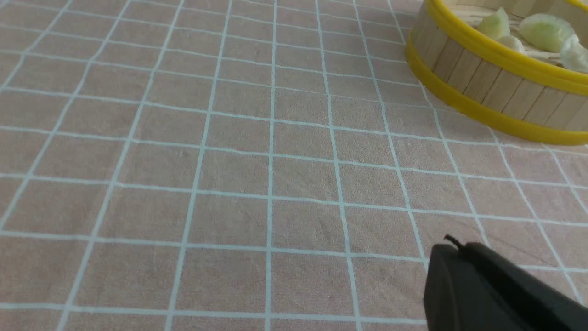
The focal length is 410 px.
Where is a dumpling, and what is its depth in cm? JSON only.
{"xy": [544, 29], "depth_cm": 43.9}
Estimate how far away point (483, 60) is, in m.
0.347
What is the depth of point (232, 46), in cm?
38.5
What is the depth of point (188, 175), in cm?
26.7
